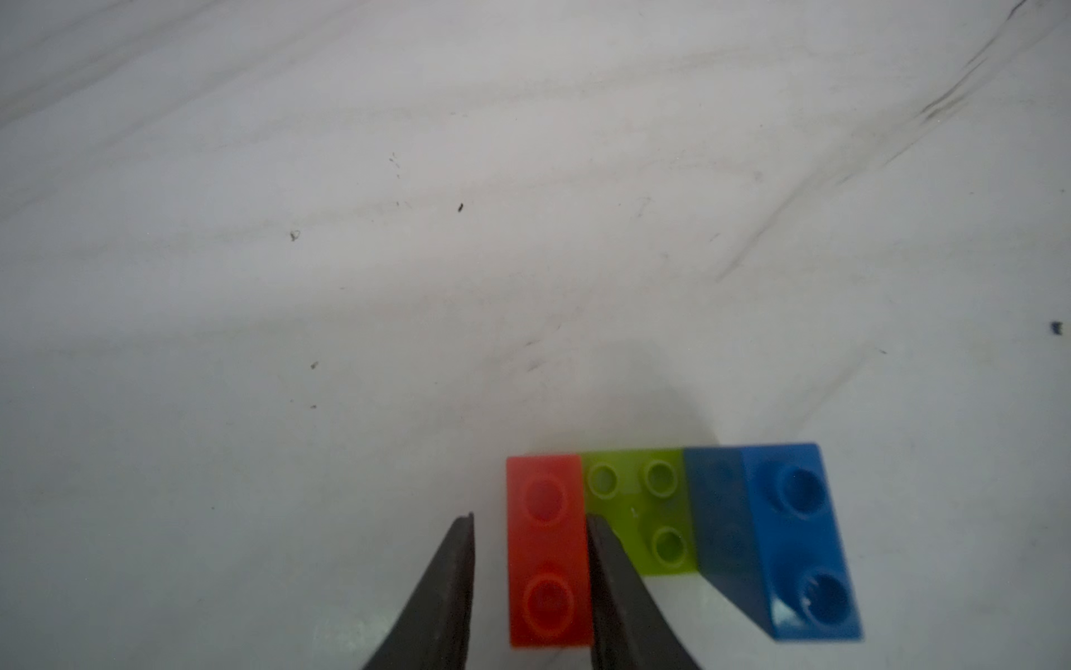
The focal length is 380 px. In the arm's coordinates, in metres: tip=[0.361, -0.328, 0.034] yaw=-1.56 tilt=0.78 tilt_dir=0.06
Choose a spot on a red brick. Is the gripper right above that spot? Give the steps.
Red brick: pixel (544, 551)
Where the gripper would land: (531, 539)
Gap right in the picture ≈ 0.003 m
Gap up in the picture ≈ 0.003 m
Picture right, in the arm's axes = (cos(yaw), sin(yaw)) = (cos(-1.56), sin(-1.56)) = (0.011, -1.000)
Picture up, in the arm's axes = (-sin(yaw), cos(yaw)) = (1.000, 0.011)
Move = gap right × picture right + gap up × picture up = 0.003 × (0.011, -1.000) + 0.003 × (1.000, 0.011) = (0.003, -0.003) m
New position = tip + move = (0.361, -0.328) + (0.003, -0.003) = (0.364, -0.331) m
Length of the move = √(0.003² + (-0.003)²) = 0.004 m
Lined up (within 0.02 m)? 0.004 < 0.02, so yes
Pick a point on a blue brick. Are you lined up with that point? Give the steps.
Blue brick: pixel (794, 539)
Where the gripper would land: (531, 539)
Gap right in the picture ≈ 0.049 m
Gap up in the picture ≈ 0.004 m
Picture right, in the arm's axes = (cos(yaw), sin(yaw)) = (cos(-1.56), sin(-1.56)) = (0.011, -1.000)
Picture up, in the arm's axes = (-sin(yaw), cos(yaw)) = (1.000, 0.011)
Move = gap right × picture right + gap up × picture up = 0.049 × (0.011, -1.000) + 0.004 × (1.000, 0.011) = (0.005, -0.049) m
New position = tip + move = (0.361, -0.328) + (0.005, -0.049) = (0.366, -0.377) m
Length of the move = √(0.005² + (-0.049)²) = 0.049 m
Lined up (within 0.02 m)? 0.049 ≥ 0.02, so no
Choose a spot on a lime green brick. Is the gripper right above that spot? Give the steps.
Lime green brick: pixel (637, 510)
Where the gripper would land: (531, 539)
Gap right in the picture ≈ 0.028 m
Gap up in the picture ≈ 0.006 m
Picture right, in the arm's axes = (cos(yaw), sin(yaw)) = (cos(-1.56), sin(-1.56)) = (0.011, -1.000)
Picture up, in the arm's axes = (-sin(yaw), cos(yaw)) = (1.000, 0.011)
Move = gap right × picture right + gap up × picture up = 0.028 × (0.011, -1.000) + 0.006 × (1.000, 0.011) = (0.006, -0.028) m
New position = tip + move = (0.361, -0.328) + (0.006, -0.028) = (0.367, -0.356) m
Length of the move = √(0.006² + (-0.028)²) = 0.029 m
Lined up (within 0.02 m)? 0.029 ≥ 0.02, so no
